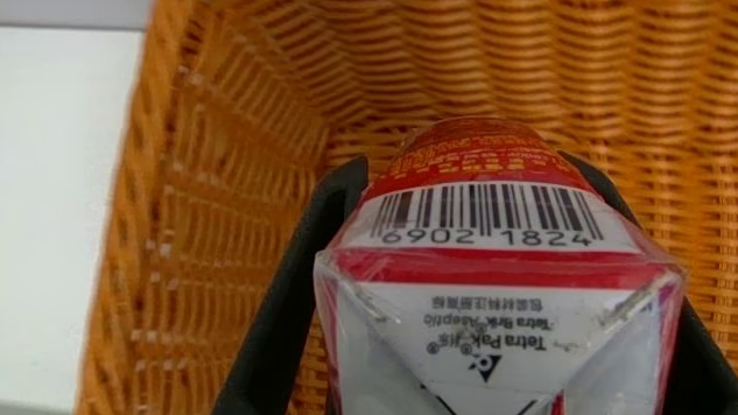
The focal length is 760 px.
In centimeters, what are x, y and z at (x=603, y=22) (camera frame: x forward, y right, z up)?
(22.8, 7.1, 5.6)

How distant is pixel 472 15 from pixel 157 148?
0.339ft

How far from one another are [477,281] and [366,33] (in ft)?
0.664

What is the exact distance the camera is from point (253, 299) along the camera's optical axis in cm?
25.7

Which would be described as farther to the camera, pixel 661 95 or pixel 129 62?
pixel 129 62

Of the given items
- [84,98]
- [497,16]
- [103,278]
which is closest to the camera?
[103,278]

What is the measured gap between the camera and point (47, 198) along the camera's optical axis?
0.324m

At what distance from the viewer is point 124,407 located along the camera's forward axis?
20.4 cm

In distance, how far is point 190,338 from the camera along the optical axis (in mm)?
229

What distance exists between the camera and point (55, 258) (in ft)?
1.041

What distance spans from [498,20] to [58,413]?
220mm

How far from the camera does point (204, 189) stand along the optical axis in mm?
233

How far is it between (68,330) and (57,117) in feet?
0.306

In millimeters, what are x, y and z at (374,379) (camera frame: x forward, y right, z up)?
(65, 1, -15)

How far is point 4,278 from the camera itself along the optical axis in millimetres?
319

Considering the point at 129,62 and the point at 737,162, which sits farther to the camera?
the point at 129,62

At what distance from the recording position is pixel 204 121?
233 millimetres
